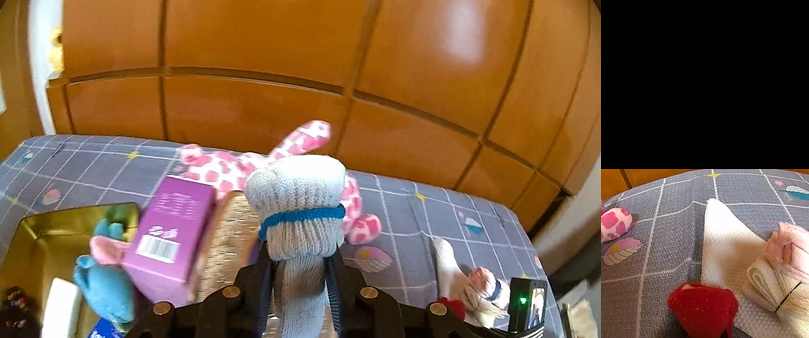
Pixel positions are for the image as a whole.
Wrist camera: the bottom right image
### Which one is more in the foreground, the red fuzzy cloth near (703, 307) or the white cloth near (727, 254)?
red fuzzy cloth

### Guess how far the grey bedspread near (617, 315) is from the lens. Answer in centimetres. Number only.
13.9

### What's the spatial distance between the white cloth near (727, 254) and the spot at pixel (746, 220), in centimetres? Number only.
7.8

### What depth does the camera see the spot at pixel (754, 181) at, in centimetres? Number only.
27.4

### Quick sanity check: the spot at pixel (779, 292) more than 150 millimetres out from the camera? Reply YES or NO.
NO

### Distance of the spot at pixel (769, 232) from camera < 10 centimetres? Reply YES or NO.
NO

